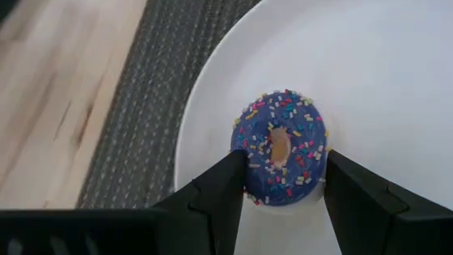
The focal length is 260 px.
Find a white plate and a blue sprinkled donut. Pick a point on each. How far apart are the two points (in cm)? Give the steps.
White plate: at (421, 74), depth ≈ 12.2 cm
Blue sprinkled donut: at (278, 157), depth ≈ 10.1 cm
Offset across the image ≈ 7.7 cm
Depth offset = 12.2 − 10.1 = 2.1 cm
Total distance = √(offset across the image² + depth offset²) = √(7.7² + 2.1²) = 8.0 cm
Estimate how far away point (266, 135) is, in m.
0.104
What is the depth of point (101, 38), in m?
0.194
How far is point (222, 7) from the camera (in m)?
0.173
